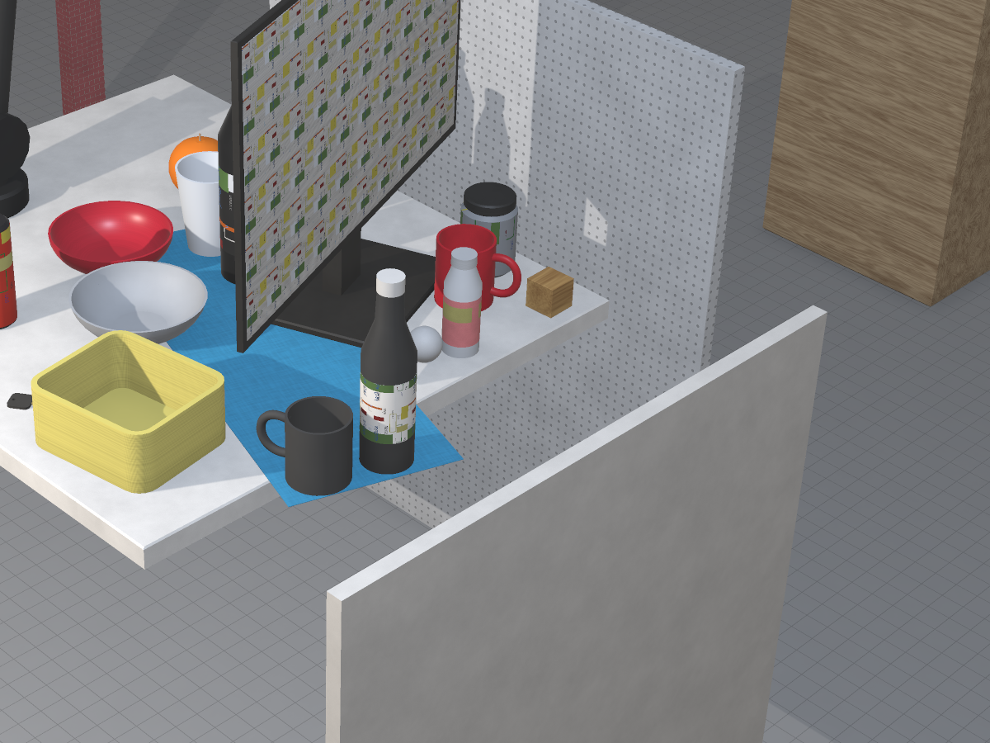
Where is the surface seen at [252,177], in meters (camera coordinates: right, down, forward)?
(-0.254, -0.203, 2.331)

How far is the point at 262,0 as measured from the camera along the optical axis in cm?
512.9

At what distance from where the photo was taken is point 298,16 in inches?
92.06

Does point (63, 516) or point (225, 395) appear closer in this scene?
point (225, 395)

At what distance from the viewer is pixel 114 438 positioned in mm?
2323

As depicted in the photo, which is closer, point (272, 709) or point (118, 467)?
point (118, 467)

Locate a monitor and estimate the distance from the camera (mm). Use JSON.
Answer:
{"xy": [332, 155], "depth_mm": 2521}

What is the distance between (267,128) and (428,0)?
428mm

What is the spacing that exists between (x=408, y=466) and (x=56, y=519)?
4.004ft

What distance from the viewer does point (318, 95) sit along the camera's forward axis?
2.44 m

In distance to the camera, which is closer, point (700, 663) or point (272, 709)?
point (700, 663)

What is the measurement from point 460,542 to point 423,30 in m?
0.80

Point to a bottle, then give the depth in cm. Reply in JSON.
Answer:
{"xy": [388, 382], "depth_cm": 233.0}

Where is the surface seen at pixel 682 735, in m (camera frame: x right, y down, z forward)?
(0.225, 0.436, 2.668)

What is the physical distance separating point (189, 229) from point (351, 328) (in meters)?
0.28

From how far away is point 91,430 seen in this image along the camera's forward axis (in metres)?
2.34

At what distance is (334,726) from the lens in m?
2.12

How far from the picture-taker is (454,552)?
2.13m

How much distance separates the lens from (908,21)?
391.1cm
